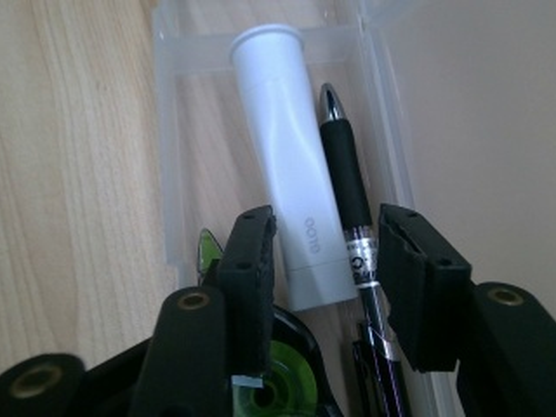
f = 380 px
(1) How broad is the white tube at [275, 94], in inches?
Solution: It's about 0.8 in across.
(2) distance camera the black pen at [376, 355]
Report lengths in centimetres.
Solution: Its depth is about 11.7 cm.
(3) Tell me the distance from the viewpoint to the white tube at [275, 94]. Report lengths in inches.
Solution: The camera is 4.7 in from the white tube at [275, 94].
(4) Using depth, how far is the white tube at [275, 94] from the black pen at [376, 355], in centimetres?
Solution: Straight line: 8.7 cm.
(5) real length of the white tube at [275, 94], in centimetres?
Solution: Best guess, 8.9 cm.
